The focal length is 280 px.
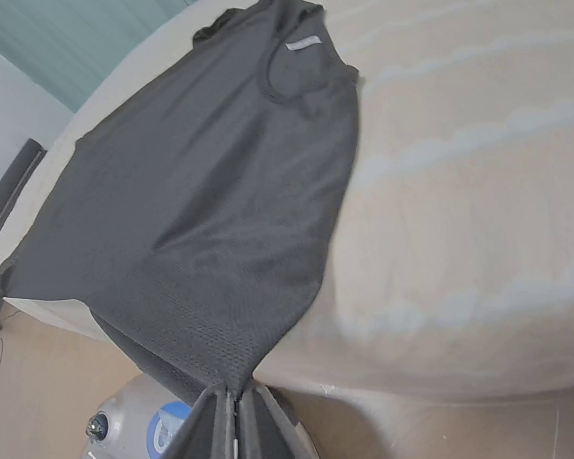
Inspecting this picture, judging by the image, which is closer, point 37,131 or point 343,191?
point 343,191

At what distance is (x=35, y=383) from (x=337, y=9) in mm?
1702

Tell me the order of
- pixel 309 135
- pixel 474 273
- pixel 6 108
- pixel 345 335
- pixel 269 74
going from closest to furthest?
pixel 474 273, pixel 345 335, pixel 309 135, pixel 269 74, pixel 6 108

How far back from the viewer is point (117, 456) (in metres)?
0.27

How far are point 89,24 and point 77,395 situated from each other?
2.23m

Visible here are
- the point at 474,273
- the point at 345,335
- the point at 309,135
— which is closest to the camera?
the point at 474,273

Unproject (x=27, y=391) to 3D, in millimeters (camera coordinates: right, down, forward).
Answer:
(-1256, 823, 860)

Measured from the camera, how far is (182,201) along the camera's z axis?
7.28 inches

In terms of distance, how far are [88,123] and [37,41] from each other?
1.84 meters

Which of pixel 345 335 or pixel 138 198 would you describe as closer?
pixel 345 335

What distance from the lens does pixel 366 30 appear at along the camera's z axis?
0.22 m

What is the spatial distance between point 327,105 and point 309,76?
0.05 meters

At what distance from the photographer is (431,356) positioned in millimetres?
119

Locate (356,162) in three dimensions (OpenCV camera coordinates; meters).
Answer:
(0.038, -0.035, 0.148)

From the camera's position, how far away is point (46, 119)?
178.8cm

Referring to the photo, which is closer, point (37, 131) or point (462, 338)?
point (462, 338)

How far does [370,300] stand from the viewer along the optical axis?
12.3cm

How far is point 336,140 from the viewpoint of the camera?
15.4 cm

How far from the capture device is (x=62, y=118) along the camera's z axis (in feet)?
6.33

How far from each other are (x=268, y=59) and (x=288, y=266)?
205 mm

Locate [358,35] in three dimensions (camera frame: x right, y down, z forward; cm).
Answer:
(7.1, -17.2, 22.3)

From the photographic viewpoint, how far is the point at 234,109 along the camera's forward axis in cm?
21.6

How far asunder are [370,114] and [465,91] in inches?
2.30
